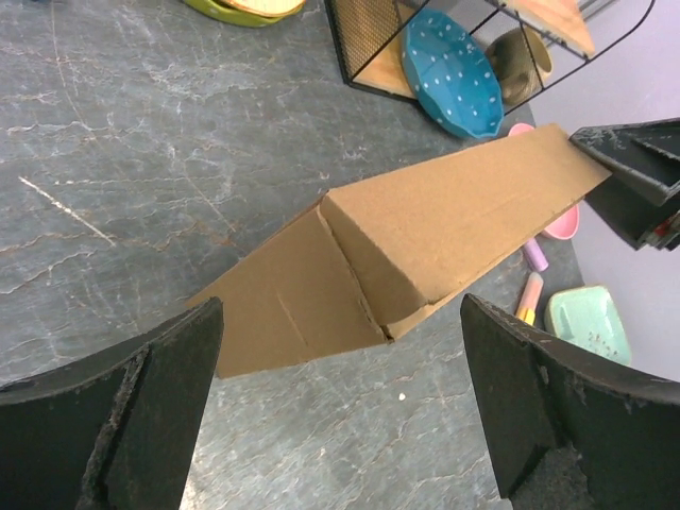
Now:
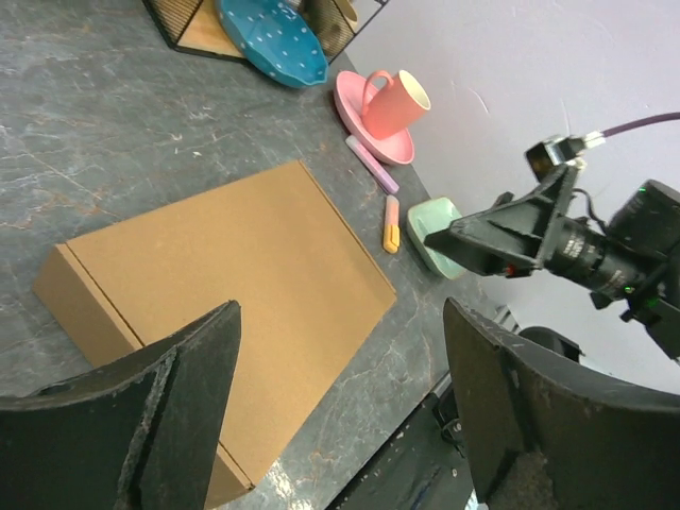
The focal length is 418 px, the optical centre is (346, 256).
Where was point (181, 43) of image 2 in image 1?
[356, 78]
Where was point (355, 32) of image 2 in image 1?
[544, 86]
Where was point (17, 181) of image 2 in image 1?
[169, 203]
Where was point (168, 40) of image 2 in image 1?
[344, 75]
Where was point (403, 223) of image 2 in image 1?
[541, 309]
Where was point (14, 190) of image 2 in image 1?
[164, 212]
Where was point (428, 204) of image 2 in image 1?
[579, 291]
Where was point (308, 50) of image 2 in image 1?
[486, 97]
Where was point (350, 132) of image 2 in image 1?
hidden
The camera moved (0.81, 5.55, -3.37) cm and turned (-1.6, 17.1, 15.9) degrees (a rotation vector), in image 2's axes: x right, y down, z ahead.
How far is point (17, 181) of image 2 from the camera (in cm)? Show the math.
Same point in image 1: (169, 203)
Lens distortion: small
Corrected for the turn = (169, 203) rotated by (1.6, -17.1, -15.9) degrees = (-17, 260)
Parallax in y = 260 - 181 = 79 px
Pixels from centre = 260 - 256 = 4 px
Depth = (focal length * move down - pixels from centre * move ahead) / parallax = (418 * 5.55 - 4 * (-3.37)) / 79 = (2319.9 - (-13.48)) / 79 = 2333.38 / 79 = 29.5 cm
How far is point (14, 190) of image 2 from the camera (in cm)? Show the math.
Same point in image 1: (164, 212)
Lens distortion: small
Corrected for the turn = (164, 212) rotated by (1.6, -17.1, -15.9) degrees = (-20, 272)
Parallax in y = 272 - 190 = 82 px
Pixels from centre = 272 - 256 = 16 px
Depth = (focal length * move down - pixels from centre * move ahead) / parallax = (418 * 5.55 - 16 * (-3.37)) / 82 = (2319.9 - (-53.92)) / 82 = 2373.82 / 82 = 28.9 cm
